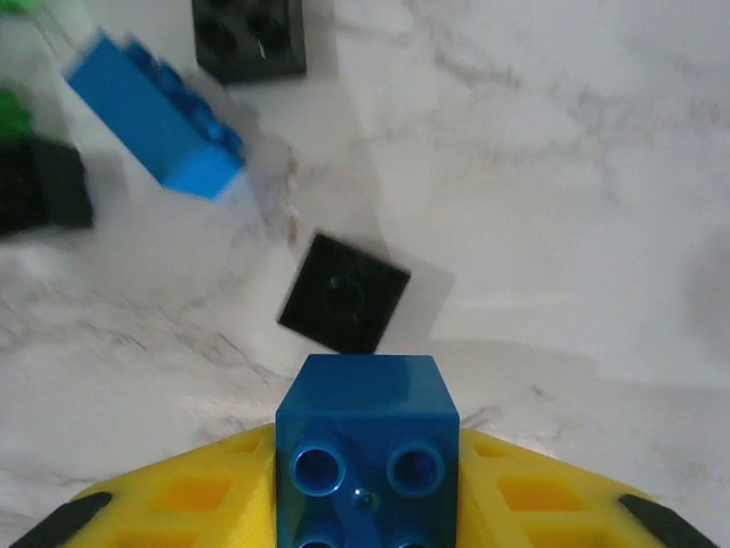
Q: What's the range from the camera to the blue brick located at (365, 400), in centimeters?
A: Around 8.5 centimeters.
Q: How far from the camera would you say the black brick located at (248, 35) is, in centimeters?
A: The black brick located at (248, 35) sits about 13.6 centimeters away.
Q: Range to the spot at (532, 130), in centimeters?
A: The spot at (532, 130) sits about 14.7 centimeters away.
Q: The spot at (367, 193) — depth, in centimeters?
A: Somewhere near 15.5 centimeters.
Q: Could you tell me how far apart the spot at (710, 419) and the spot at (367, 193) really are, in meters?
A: roughly 0.134 meters
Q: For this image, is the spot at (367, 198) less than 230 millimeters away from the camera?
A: yep
